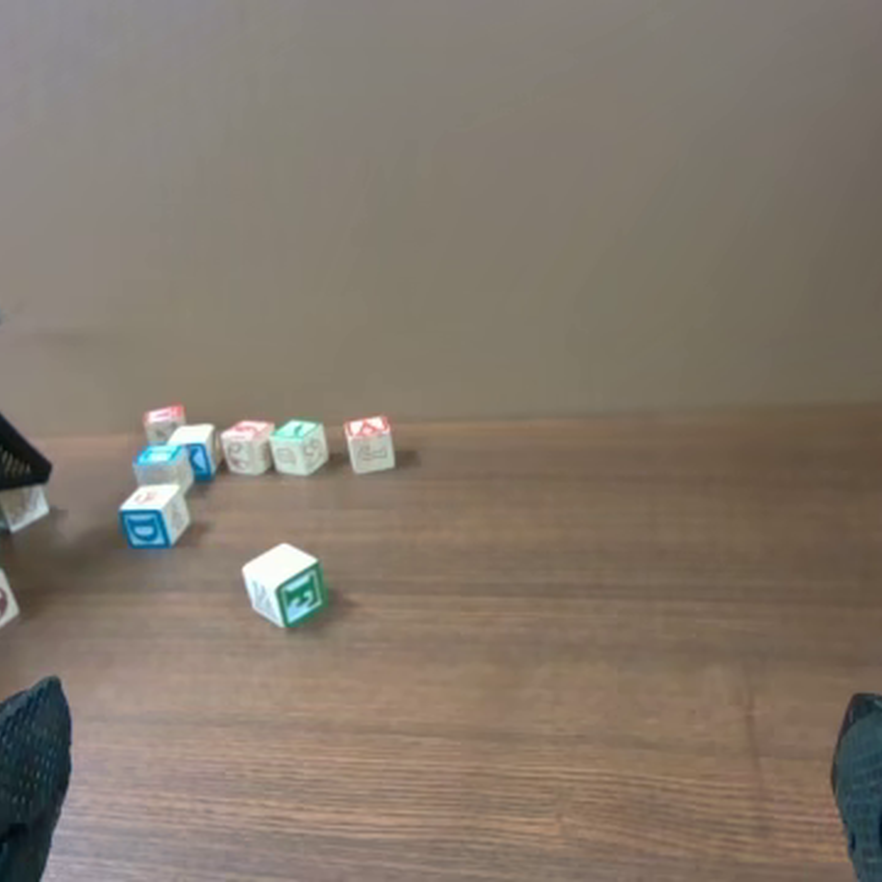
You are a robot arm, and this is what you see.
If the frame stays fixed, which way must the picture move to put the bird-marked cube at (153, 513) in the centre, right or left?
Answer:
Right.
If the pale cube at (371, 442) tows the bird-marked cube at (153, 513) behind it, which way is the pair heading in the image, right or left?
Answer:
Right.
